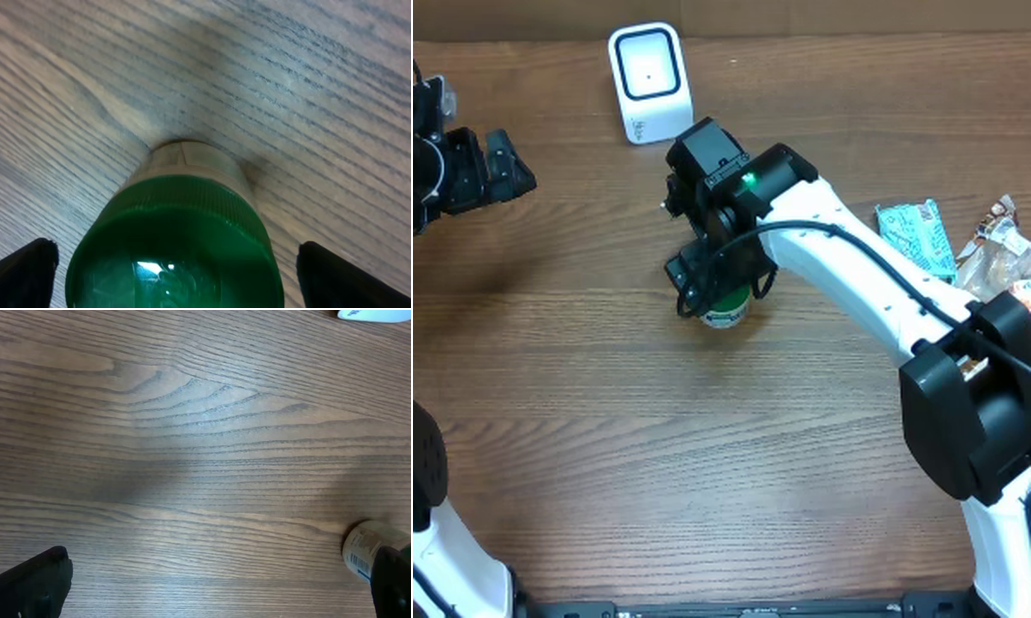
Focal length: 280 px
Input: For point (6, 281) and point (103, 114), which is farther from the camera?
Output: point (103, 114)
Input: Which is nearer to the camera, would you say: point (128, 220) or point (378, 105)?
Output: point (128, 220)
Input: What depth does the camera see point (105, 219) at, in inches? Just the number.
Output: 3.2
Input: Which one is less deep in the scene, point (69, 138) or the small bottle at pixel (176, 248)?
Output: small bottle at pixel (176, 248)
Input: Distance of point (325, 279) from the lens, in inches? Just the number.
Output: 3.3
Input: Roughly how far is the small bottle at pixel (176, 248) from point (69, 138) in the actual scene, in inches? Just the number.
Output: 4.3
